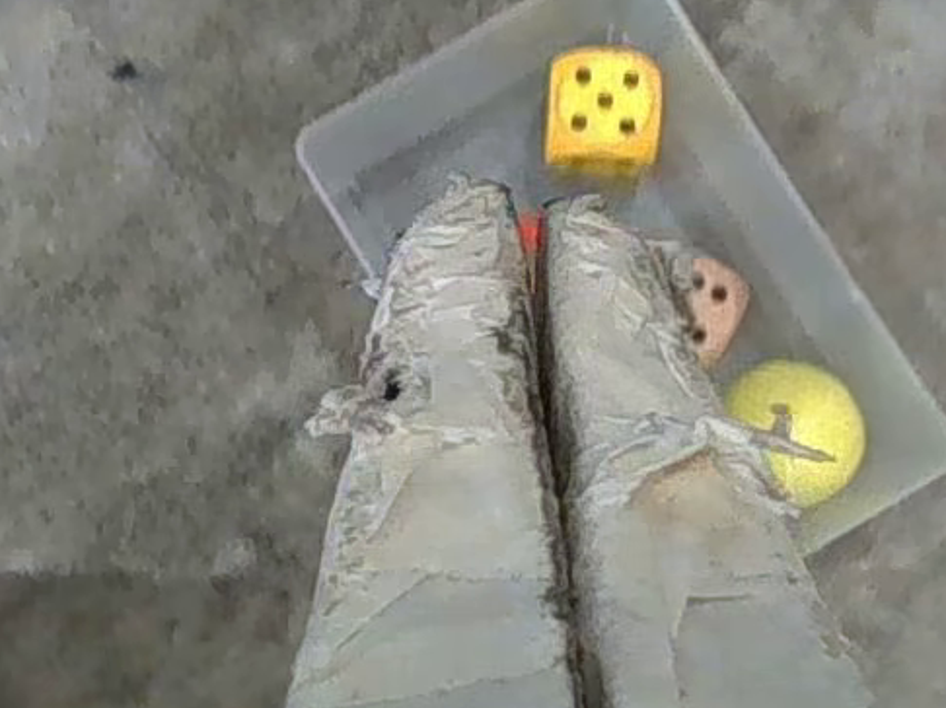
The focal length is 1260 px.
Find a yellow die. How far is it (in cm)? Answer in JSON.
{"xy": [604, 111], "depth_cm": 57.4}
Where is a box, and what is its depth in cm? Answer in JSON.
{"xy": [433, 162], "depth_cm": 62.9}
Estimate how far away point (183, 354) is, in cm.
62.6
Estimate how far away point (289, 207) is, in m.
0.632
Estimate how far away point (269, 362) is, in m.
0.623
